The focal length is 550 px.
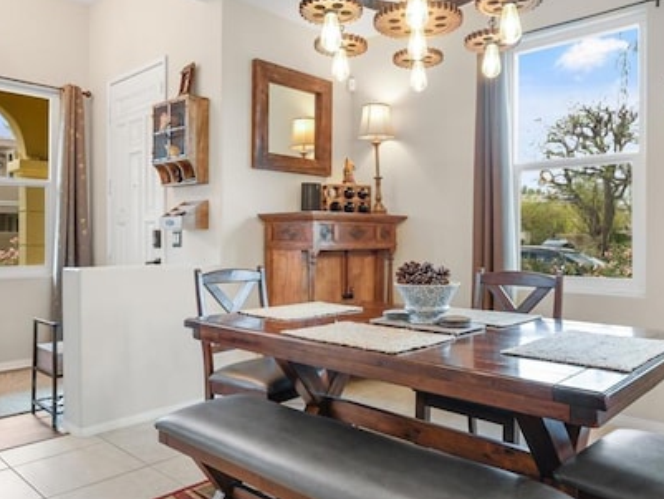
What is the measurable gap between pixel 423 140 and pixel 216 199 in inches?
63.1

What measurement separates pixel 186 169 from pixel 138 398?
157 centimetres

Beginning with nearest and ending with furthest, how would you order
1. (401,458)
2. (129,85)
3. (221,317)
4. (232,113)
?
1. (401,458)
2. (221,317)
3. (232,113)
4. (129,85)

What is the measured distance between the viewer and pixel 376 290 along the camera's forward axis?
4.32 metres

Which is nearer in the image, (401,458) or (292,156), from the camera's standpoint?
(401,458)

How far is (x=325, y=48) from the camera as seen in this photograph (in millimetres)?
2017

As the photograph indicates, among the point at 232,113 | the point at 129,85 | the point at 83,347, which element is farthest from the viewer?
the point at 129,85

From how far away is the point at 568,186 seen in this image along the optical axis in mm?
3483

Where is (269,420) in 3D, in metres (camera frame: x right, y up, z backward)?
(-0.21, -0.58, -1.89)

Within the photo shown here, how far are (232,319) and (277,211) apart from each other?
189 cm

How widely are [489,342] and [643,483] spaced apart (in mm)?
575

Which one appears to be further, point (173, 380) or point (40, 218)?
point (40, 218)

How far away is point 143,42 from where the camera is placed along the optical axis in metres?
4.52

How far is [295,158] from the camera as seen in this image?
4220 mm

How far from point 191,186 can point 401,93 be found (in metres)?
1.77

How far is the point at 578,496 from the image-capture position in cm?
155

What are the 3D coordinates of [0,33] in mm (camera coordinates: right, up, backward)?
(-2774, 1811, -4691)

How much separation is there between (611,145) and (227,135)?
2.50m

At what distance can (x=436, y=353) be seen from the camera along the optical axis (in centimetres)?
165

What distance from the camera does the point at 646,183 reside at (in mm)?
3098

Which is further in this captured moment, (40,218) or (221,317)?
(40,218)

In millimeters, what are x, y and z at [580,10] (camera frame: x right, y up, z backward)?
(1547, 1484, -3320)

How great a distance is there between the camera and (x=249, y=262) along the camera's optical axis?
3.96 metres
